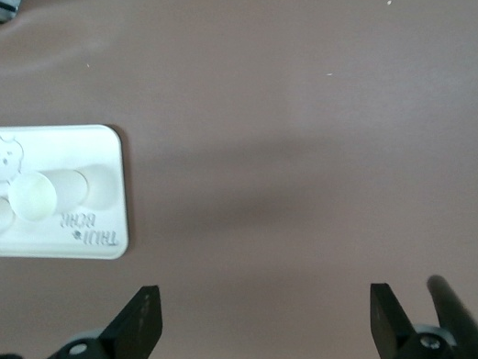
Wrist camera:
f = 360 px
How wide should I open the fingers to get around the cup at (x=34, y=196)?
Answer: Around 6.2 centimetres.
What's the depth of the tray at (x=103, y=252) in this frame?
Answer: Around 58.8 centimetres.
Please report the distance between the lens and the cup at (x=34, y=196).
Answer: Around 51.3 centimetres.
